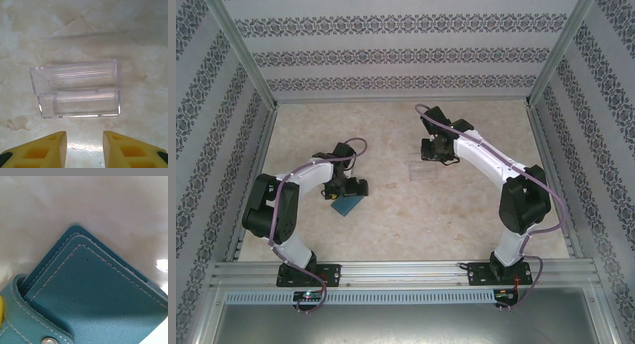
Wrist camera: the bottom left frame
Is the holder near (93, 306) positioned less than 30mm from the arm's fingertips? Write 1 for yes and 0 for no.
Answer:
1
